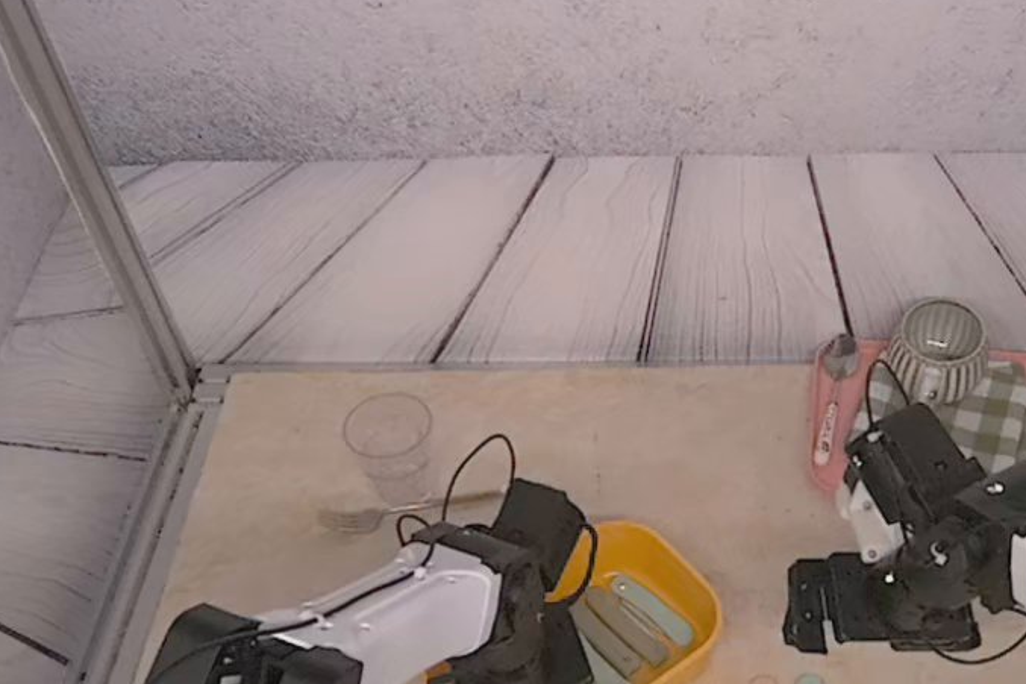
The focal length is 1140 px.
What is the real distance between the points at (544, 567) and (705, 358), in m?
0.512
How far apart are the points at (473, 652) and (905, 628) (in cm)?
29.9
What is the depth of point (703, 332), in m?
1.242
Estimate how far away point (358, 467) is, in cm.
108.4
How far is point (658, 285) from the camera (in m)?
1.199
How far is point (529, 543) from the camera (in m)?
0.796
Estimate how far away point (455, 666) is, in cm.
88.6
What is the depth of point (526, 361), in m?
1.271
